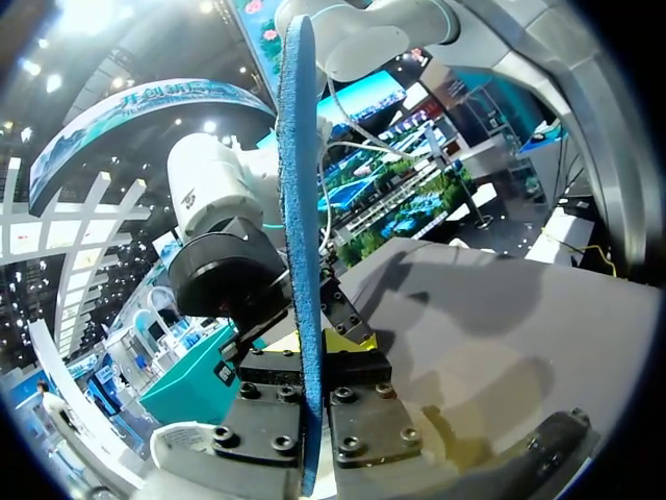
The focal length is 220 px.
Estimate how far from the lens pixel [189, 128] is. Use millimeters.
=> That's 3638 millimeters.
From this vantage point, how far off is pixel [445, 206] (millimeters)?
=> Maybe 2127 millimeters.
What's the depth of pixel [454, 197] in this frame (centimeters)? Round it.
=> Roughly 209 centimeters.
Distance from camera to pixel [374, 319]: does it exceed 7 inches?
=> yep
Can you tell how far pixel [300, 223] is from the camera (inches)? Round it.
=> Roughly 2 inches.
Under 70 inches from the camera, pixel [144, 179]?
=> nope
